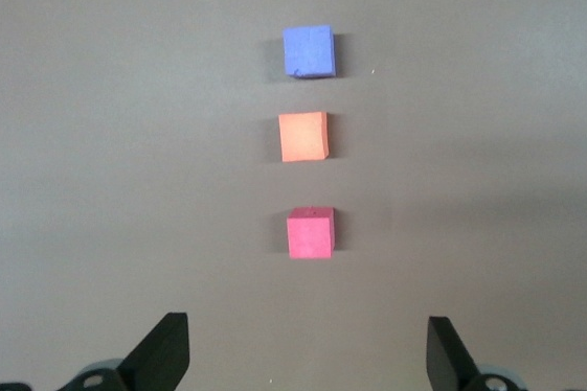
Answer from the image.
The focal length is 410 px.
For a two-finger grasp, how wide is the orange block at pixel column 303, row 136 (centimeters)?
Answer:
Close to 6 cm.
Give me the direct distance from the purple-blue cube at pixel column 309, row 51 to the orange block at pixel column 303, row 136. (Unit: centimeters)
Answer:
Straight line: 11 cm.
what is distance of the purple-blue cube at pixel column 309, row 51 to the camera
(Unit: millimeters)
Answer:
522 mm.
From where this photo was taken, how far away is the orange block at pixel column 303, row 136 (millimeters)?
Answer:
That's 541 mm.
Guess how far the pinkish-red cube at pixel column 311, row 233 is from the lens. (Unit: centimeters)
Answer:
57 cm from the camera.
